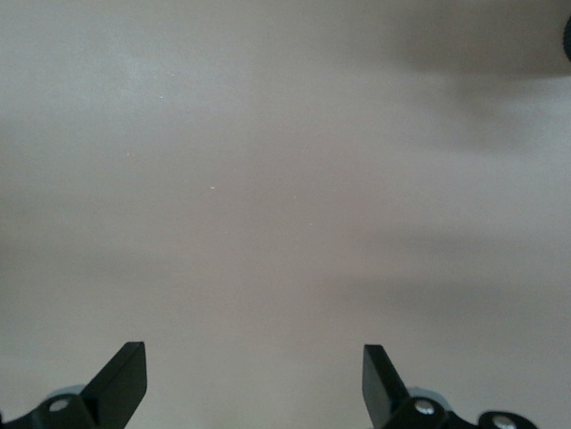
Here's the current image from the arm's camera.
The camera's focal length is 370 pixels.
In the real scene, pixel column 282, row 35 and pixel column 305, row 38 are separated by 3.1cm, point to point.
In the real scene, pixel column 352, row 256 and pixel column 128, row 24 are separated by 45.4cm, point to point.
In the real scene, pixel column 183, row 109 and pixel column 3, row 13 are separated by 27.6cm, point to point.
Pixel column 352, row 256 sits 55.6cm from the camera.
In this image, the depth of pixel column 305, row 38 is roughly 50.0cm.
